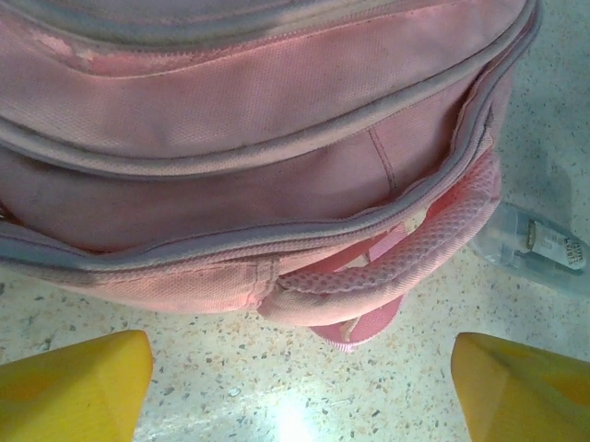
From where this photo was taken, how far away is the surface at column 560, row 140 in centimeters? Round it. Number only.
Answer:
31
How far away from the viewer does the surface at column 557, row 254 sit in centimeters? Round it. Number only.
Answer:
26
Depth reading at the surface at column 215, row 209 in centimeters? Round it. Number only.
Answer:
11
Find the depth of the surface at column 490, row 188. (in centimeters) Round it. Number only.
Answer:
17
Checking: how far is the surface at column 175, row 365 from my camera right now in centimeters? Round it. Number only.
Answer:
16
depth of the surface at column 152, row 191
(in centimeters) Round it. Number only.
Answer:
11
